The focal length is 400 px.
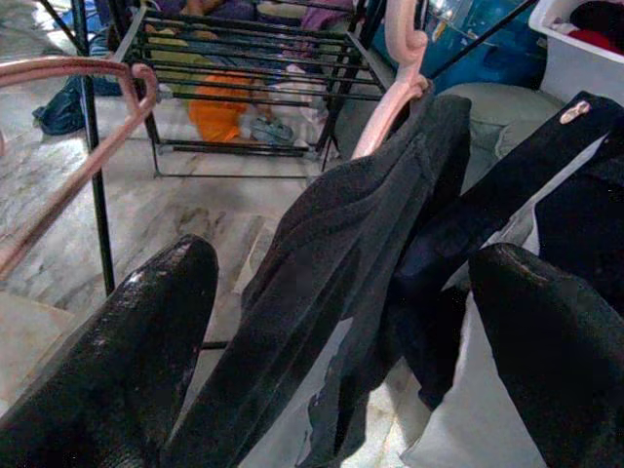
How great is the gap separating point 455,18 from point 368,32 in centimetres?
20.6

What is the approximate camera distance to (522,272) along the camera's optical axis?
0.080 metres

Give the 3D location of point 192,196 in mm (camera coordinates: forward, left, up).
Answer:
(1160, 360, 97)

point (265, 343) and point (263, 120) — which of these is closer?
point (265, 343)

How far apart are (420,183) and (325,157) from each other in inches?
47.62

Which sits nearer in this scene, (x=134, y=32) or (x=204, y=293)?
(x=204, y=293)

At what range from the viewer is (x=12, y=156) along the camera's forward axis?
1.148 m

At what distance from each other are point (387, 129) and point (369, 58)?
70.5 cm

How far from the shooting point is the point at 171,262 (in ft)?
0.264

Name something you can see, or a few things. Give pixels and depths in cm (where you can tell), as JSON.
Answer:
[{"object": "hanger", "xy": [109, 147]}, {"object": "dark garment", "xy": [342, 223], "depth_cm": 13.5}]

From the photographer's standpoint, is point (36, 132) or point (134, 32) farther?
point (36, 132)

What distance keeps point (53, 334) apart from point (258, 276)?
0.873 metres

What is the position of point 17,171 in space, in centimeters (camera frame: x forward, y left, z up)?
(110.8, 84.4, 16.5)

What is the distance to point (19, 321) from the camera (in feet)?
2.653

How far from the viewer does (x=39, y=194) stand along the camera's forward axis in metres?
1.060

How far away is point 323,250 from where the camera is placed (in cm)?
13.0

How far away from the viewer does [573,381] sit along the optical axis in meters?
0.065

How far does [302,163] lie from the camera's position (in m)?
1.384
